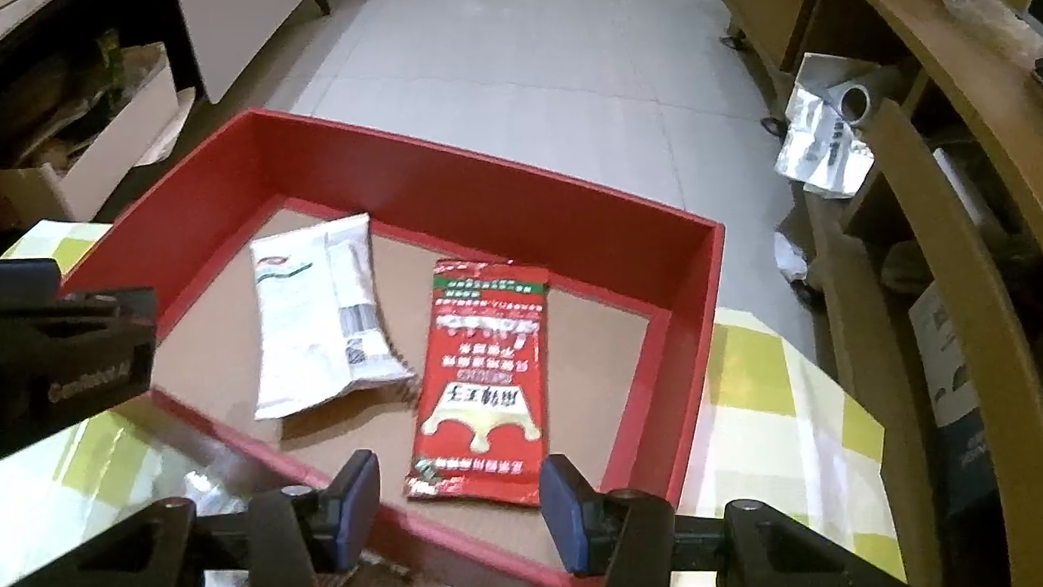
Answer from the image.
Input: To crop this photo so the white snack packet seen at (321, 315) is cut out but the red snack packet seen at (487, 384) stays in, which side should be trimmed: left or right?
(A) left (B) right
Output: A
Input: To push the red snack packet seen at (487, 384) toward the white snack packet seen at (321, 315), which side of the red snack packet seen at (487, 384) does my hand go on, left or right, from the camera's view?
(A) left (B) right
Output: B
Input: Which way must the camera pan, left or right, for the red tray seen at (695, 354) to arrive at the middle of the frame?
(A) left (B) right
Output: B
